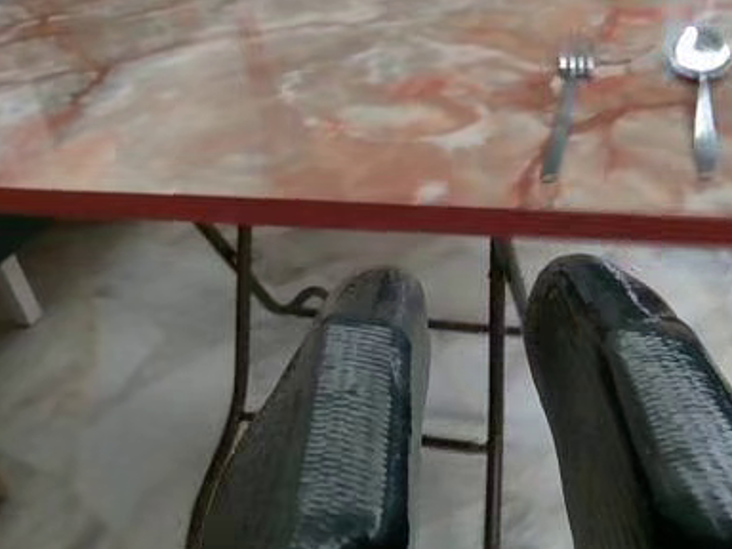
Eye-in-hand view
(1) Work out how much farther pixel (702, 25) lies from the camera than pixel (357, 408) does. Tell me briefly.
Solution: by 49.0 centimetres
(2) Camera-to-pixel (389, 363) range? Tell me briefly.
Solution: Approximately 7.0 centimetres.
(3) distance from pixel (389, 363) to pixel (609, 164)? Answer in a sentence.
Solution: They're about 36.4 centimetres apart.
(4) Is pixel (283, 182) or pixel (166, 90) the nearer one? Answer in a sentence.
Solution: Pixel (283, 182) is in front.
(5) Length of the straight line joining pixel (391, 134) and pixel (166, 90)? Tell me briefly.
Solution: Just about 22.0 centimetres.
